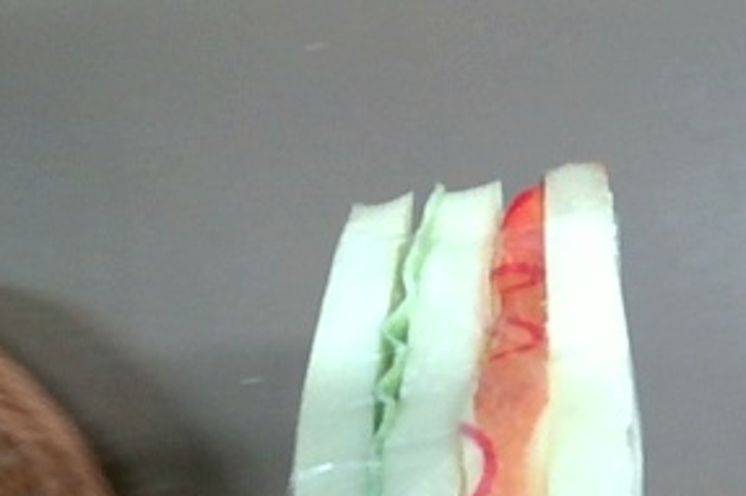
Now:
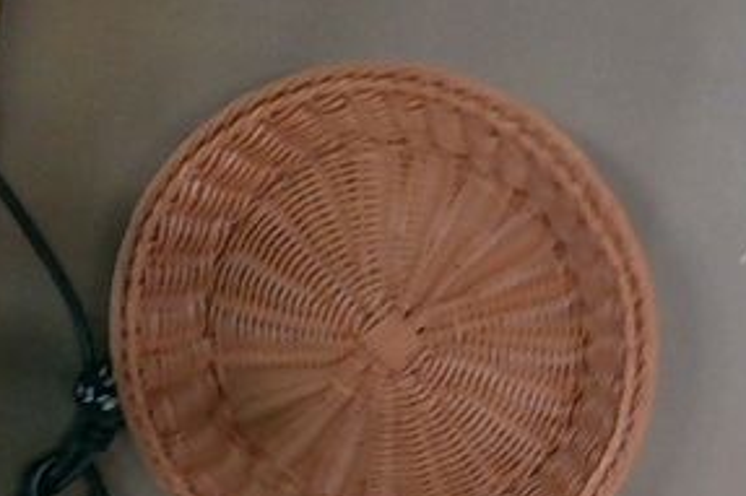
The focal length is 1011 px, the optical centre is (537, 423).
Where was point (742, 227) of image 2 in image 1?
[236, 341]
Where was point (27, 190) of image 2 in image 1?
out of view
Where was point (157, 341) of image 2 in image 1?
out of view
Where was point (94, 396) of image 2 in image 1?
out of view
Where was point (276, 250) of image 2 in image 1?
out of view
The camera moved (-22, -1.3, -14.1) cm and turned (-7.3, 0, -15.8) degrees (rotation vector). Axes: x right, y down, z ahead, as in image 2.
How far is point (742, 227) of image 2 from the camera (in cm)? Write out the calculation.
Match in image 1: (236, 341)
Lens distortion: small
With the camera's turn undone = (236, 341) rotated by (7.3, 0, 15.8) degrees = (281, 129)
Parallax in x = 281 - 742 = -461 px
Pixels from centre = 281 - 537 = -256 px
Depth = (focal length * move right - pixels from centre * move ahead) / parallax = (1011 * (-22) - (-256) * (-14.1)) / (-461) = (-22242 - 3609.6) / (-461) = -25851.6 / (-461) = 56.1 cm
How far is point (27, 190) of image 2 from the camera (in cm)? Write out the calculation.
Match in image 1: out of view, so can't triangulate
Estimated depth: about 58.4 cm
